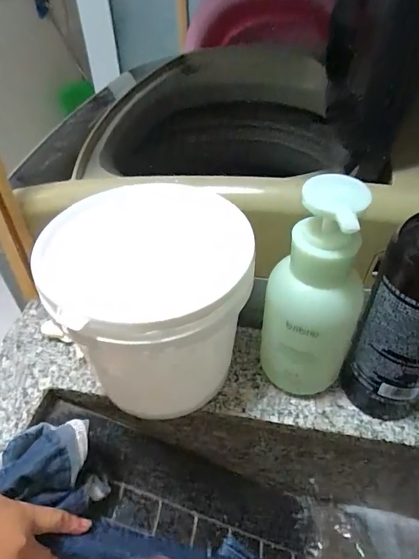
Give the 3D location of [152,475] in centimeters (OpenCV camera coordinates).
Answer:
(-5.9, 20.1, 40.8)

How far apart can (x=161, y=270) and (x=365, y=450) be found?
25.4cm

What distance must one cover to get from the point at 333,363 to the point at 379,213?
0.137 meters

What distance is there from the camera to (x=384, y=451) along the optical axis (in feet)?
1.200

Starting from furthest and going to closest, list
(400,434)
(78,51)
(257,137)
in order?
(78,51) > (257,137) > (400,434)

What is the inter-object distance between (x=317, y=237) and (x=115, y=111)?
0.469 meters

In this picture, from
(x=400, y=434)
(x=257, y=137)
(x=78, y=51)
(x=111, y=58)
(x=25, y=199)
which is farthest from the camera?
(x=78, y=51)

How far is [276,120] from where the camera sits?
71.1 cm

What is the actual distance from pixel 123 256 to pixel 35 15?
5.502ft

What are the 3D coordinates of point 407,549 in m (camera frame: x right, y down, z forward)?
(0.217, 0.297, 0.438)

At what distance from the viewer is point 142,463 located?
0.409 metres

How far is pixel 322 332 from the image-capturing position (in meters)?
0.303

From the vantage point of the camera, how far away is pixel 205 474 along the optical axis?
0.437 metres

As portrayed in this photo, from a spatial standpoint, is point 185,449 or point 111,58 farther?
point 111,58

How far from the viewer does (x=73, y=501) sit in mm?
329

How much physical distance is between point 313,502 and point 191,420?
199 mm

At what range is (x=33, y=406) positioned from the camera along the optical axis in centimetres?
37.0

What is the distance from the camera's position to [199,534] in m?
0.398

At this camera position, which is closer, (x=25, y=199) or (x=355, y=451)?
(x=355, y=451)

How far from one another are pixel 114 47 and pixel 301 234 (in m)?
0.953

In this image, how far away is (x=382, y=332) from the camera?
299 millimetres

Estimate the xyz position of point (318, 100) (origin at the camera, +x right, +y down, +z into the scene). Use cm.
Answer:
(17.9, -29.5, 65.7)

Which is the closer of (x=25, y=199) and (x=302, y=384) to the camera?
(x=302, y=384)
